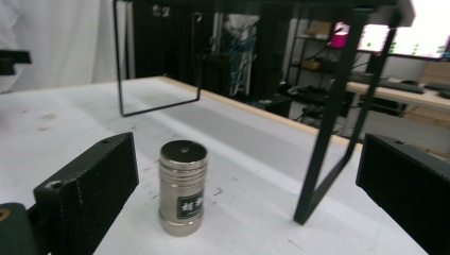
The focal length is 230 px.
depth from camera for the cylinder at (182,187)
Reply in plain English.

Along the camera's viewing axis, the cylinder at (182,187) is 19 cm out.

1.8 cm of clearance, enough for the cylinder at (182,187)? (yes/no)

No.

